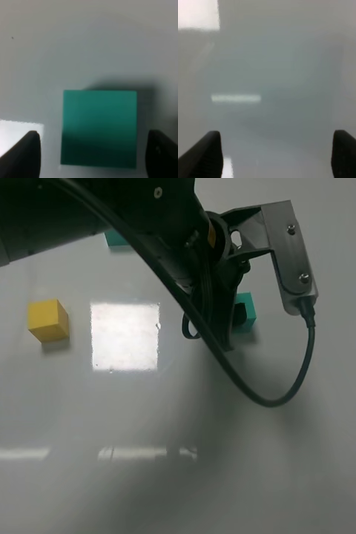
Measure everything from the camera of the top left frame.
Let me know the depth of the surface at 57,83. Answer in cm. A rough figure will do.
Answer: 16 cm
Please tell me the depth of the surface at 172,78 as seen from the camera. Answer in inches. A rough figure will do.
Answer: 6 in
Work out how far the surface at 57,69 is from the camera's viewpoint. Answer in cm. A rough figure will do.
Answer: 16 cm
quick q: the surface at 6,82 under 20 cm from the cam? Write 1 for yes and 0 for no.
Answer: 1
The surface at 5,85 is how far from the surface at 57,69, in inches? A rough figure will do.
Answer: 2 in
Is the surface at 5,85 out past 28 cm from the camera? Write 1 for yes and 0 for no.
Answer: 0
